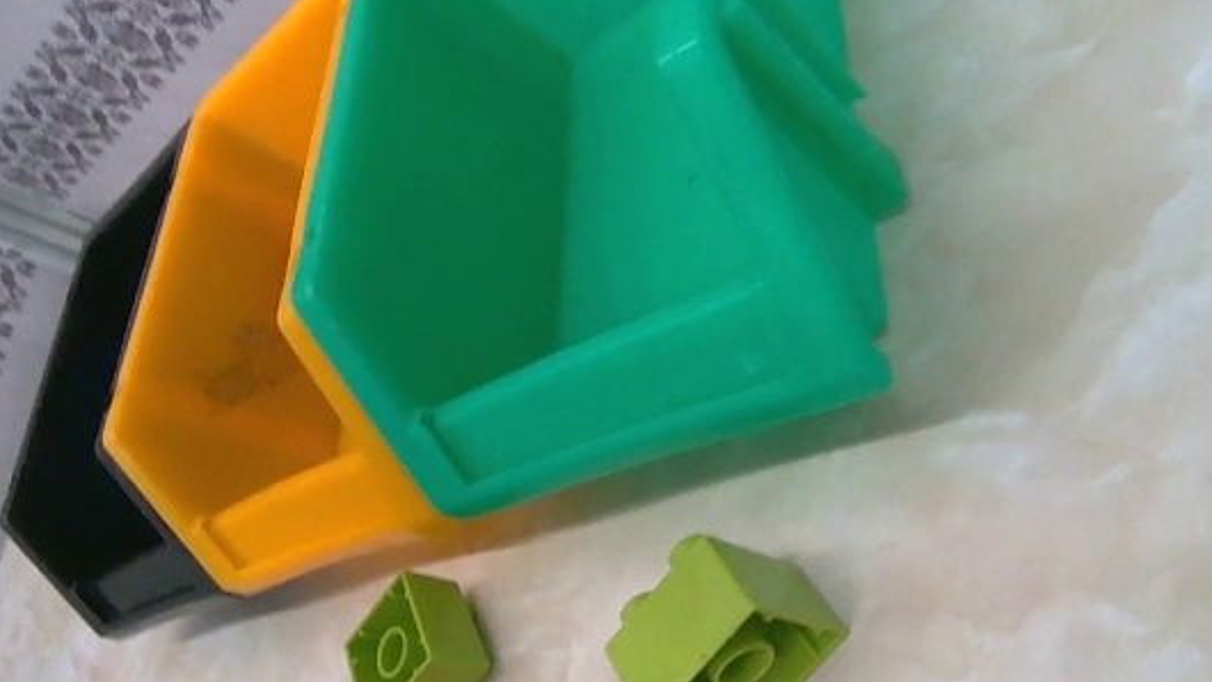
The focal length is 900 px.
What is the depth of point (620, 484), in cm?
23.3
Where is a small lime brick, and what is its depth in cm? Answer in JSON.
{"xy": [417, 653], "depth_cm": 23.8}
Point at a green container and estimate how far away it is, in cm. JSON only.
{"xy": [604, 186], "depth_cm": 27.1}
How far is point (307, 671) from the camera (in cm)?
31.2
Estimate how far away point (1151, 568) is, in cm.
14.2
